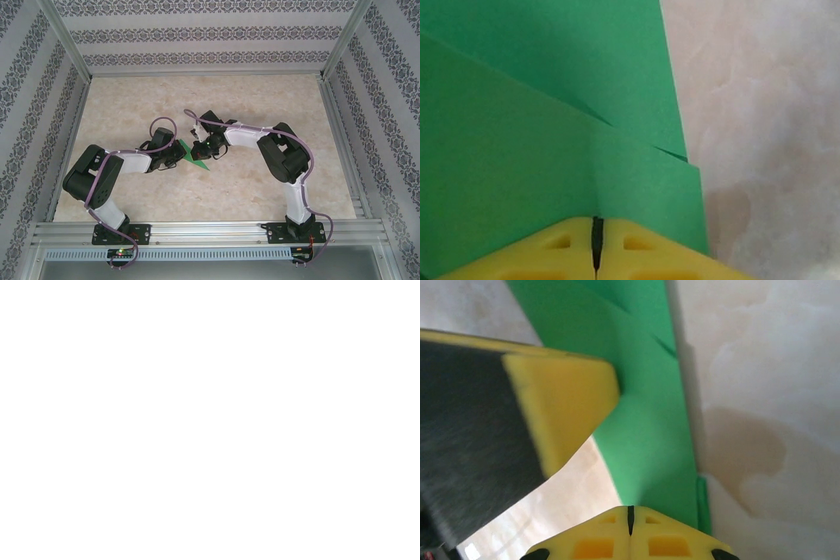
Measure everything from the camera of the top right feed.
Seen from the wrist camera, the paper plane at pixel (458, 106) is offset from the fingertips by 21 millimetres left.
